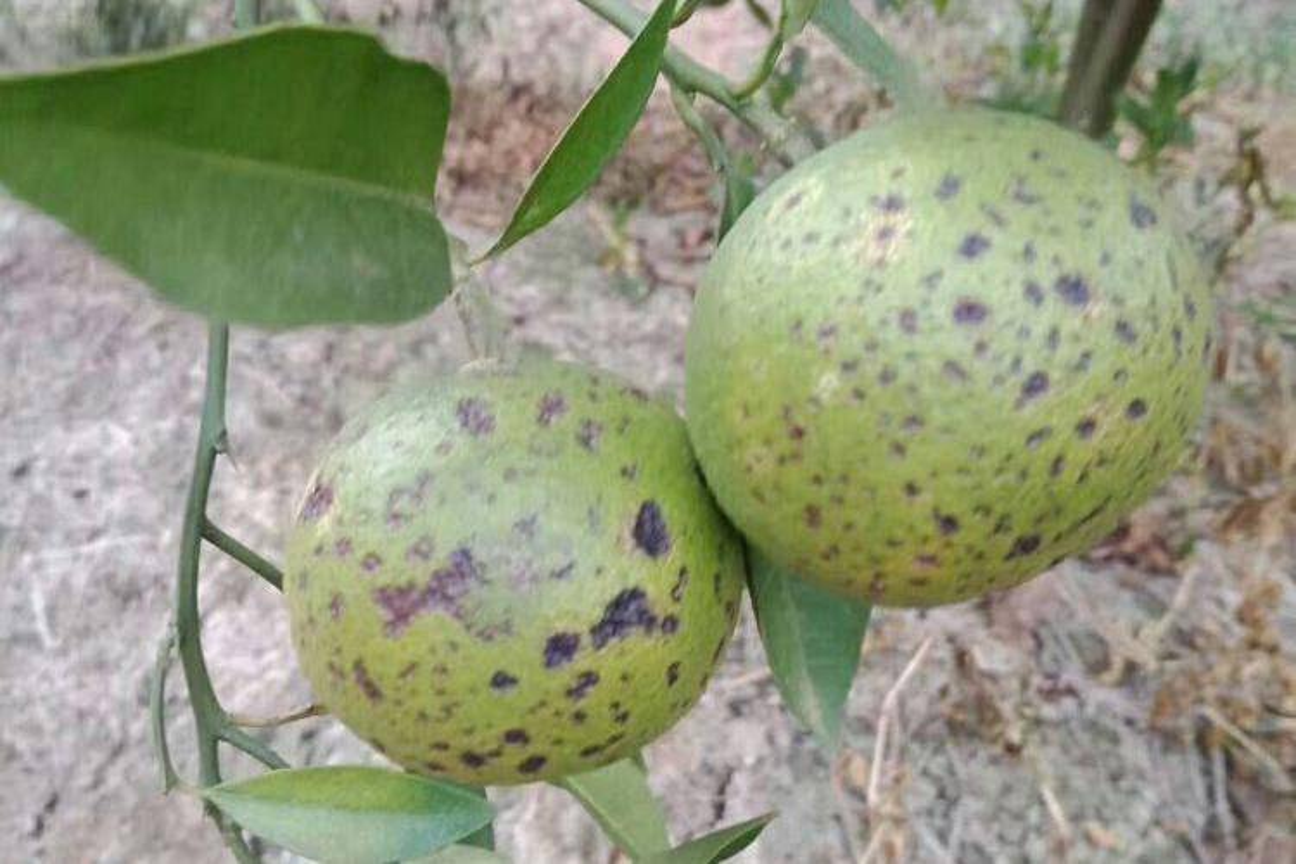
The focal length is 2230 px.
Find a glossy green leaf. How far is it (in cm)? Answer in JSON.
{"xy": [807, 645], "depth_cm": 33.8}
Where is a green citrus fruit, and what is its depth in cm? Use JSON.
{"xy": [947, 358], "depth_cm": 27.6}
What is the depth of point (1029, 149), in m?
0.289
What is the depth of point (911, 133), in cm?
29.3
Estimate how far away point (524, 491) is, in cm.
30.0
